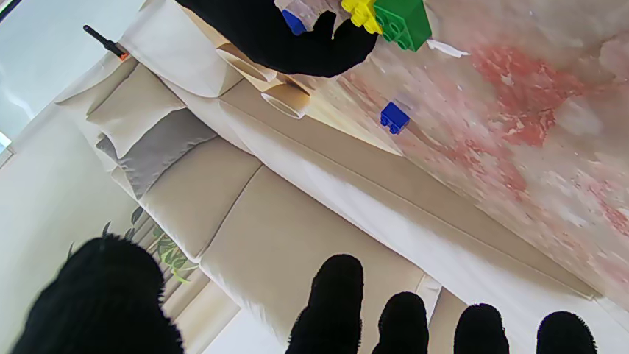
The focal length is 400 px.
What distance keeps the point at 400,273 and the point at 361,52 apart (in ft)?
1.146

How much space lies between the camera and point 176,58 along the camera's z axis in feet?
3.295

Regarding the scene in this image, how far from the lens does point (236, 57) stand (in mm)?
913

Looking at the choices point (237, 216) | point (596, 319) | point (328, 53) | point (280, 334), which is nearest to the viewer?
point (328, 53)

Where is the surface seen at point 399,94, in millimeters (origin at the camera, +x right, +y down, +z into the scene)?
(91, -87, 430)

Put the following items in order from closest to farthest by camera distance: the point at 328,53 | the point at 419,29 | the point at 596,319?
1. the point at 419,29
2. the point at 328,53
3. the point at 596,319

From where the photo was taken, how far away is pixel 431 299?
54.6 centimetres

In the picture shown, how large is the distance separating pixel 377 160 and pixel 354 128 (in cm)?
7.0

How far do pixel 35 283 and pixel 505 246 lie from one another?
0.879 m

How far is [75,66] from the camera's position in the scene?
7.844ft

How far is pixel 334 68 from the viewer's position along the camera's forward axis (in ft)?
1.142

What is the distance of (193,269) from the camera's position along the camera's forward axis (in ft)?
2.350

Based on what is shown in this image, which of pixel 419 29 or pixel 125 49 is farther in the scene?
pixel 125 49

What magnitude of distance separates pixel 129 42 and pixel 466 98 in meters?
0.972

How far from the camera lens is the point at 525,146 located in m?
0.316

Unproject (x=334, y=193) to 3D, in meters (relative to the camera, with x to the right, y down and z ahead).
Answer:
(0.035, 0.027, 0.666)

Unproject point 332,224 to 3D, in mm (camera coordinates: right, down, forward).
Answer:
(31, 78, 650)

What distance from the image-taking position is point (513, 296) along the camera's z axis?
1.629 feet

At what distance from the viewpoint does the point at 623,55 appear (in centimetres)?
17.6

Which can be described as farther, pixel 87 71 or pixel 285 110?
pixel 87 71

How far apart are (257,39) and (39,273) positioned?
0.792 meters

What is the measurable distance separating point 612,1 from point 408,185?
0.473 metres

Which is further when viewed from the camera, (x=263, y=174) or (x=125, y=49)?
(x=125, y=49)
